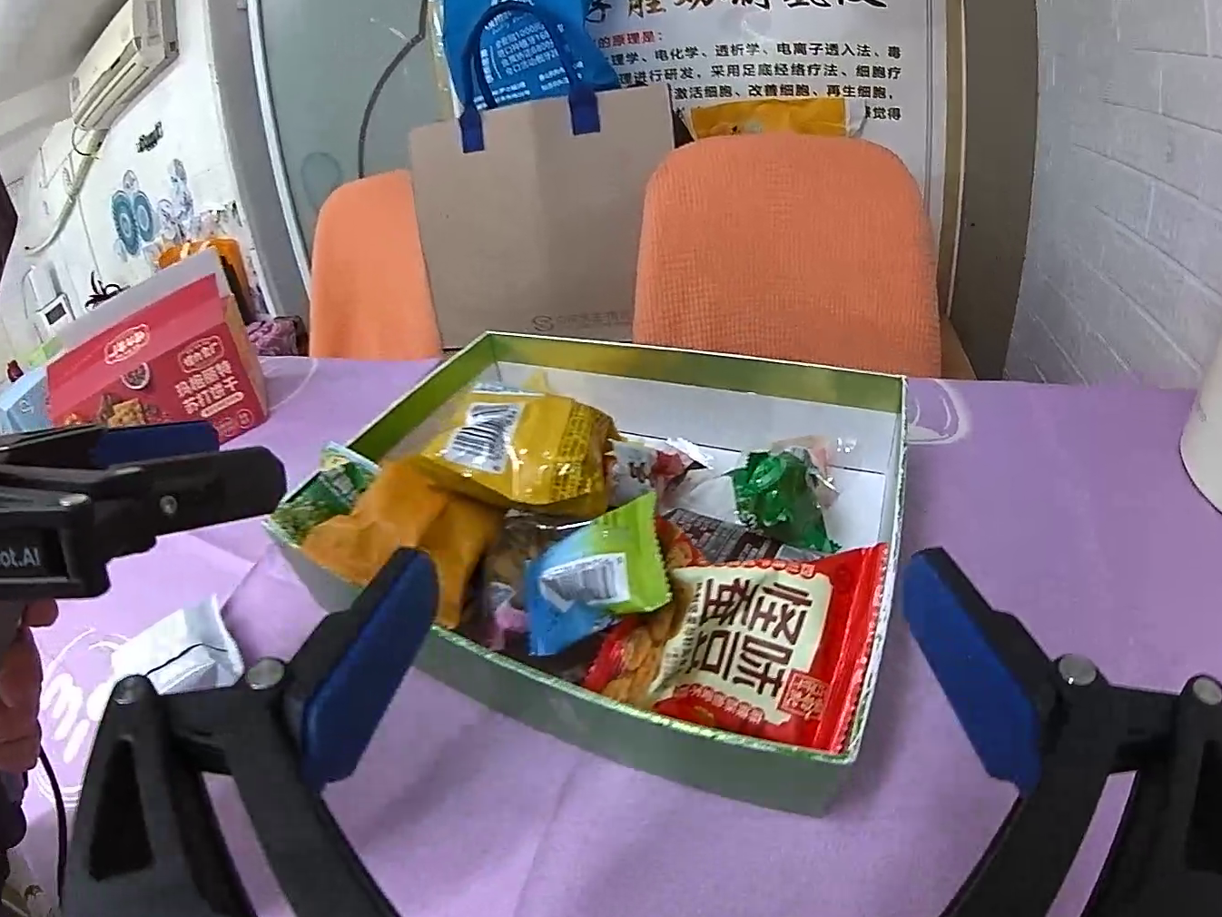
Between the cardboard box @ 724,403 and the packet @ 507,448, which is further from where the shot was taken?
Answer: The cardboard box.
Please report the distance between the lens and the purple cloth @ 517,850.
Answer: About 15.2 cm.
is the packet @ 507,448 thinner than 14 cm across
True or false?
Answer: True.
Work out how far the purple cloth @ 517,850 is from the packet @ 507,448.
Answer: About 16.5 cm.
